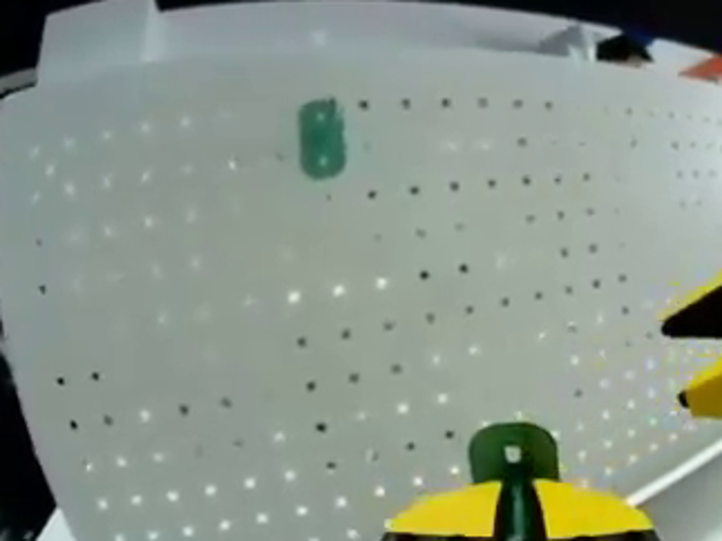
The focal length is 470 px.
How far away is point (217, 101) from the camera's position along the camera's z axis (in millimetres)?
250

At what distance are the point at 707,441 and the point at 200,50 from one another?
294.2 centimetres

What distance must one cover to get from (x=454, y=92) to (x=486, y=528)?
258 millimetres

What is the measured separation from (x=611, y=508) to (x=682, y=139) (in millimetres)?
363

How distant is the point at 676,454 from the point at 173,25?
3083mm

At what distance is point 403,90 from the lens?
271mm

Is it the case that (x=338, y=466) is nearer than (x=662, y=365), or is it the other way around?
(x=338, y=466)

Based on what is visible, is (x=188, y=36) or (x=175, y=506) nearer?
(x=175, y=506)

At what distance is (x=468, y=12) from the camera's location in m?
2.75

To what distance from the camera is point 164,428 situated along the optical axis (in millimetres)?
251

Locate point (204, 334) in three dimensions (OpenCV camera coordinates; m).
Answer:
(-0.089, 0.034, 0.255)

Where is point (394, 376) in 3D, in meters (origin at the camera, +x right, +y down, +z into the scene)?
(0.018, 0.063, 0.278)

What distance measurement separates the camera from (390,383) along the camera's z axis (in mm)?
277

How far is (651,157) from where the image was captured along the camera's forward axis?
314 mm

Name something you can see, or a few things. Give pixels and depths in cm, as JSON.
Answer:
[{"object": "green hook", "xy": [510, 459], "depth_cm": 11.3}]

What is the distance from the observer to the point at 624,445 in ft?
1.04

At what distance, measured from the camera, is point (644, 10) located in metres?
2.69
